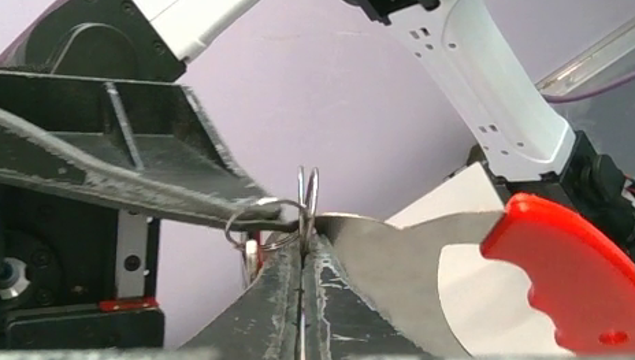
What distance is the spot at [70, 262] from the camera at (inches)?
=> 7.6 inches
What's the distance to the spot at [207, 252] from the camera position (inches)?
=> 38.3 inches
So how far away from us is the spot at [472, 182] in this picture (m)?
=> 0.804 meters
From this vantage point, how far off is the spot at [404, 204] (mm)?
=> 944 millimeters
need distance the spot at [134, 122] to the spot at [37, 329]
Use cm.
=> 7.1 centimeters
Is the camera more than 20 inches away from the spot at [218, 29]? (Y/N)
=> N
